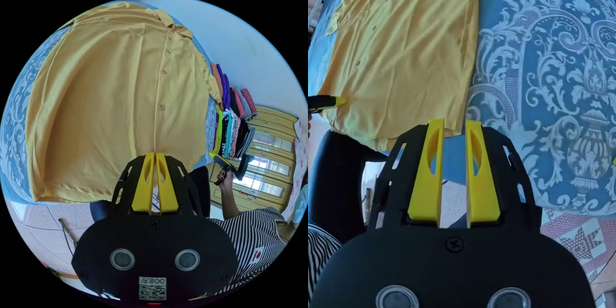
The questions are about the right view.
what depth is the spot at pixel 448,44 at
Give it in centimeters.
about 23.2 centimeters
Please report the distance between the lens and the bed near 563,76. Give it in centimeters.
about 17.7 centimeters
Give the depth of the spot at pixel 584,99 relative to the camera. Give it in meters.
about 0.170 meters
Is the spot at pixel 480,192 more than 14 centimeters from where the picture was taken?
no
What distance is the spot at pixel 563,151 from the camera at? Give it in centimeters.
about 18.7 centimeters
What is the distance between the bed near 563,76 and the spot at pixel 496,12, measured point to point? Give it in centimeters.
about 16.5 centimeters
